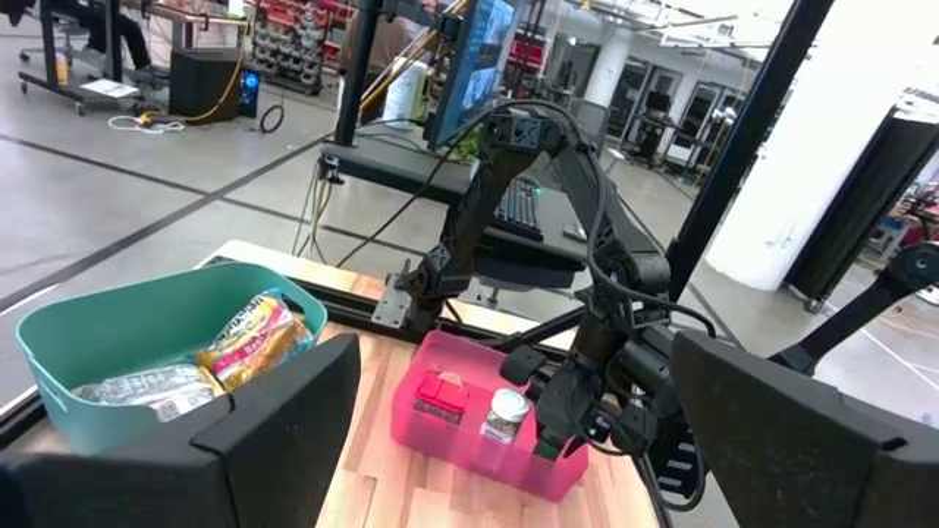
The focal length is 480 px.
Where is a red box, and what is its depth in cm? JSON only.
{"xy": [448, 440], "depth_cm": 58.7}
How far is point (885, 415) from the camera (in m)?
0.067
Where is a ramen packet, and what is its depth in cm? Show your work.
Position in the image: (266, 336)
Edges: (216, 376), (291, 313)
Apparent size = sqrt((291 - 216)^2 + (376 - 313)^2) = 98 px
Physical size: about 11.5 cm
Depth = focal length * physical size / apparent size = 480 * 11.5 / 98 = 56.3 cm
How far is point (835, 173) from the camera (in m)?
3.853
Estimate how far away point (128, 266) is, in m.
2.205
